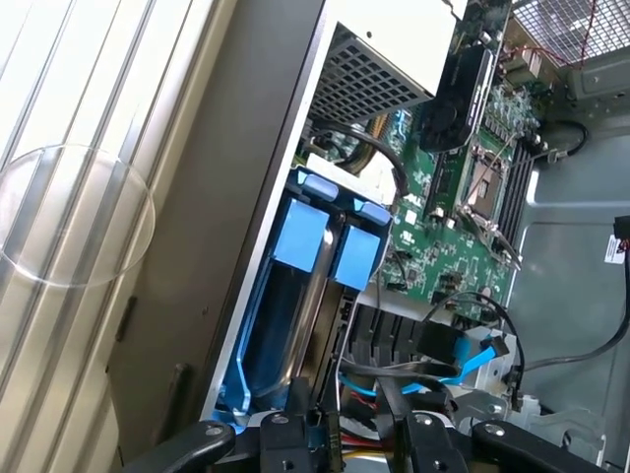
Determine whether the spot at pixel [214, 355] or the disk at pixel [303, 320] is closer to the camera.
spot at pixel [214, 355]
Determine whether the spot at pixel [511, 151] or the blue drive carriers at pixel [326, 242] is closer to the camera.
blue drive carriers at pixel [326, 242]
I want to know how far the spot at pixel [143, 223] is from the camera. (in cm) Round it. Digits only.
28
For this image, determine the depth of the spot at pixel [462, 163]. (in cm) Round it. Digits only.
37
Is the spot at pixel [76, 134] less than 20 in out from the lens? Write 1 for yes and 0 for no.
1
